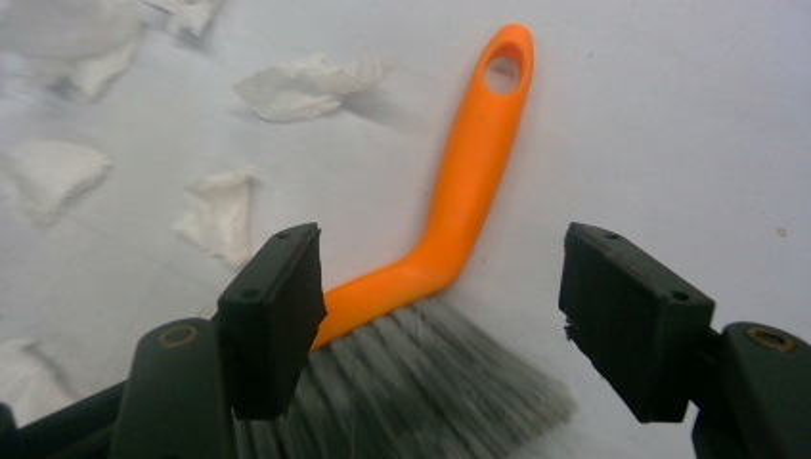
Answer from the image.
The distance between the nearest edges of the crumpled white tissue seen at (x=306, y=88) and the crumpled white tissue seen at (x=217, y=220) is 0.025 metres.
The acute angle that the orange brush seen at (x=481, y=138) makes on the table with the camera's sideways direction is 59°.
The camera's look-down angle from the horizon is 77°.
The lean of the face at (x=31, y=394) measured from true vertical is 89°.
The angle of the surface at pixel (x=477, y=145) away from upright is 88°.
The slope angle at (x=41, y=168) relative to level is 2°.
